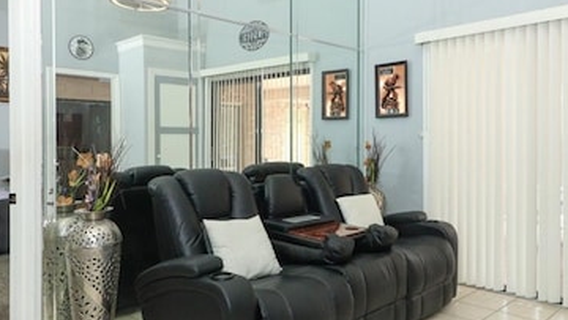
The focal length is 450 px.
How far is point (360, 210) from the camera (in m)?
3.711
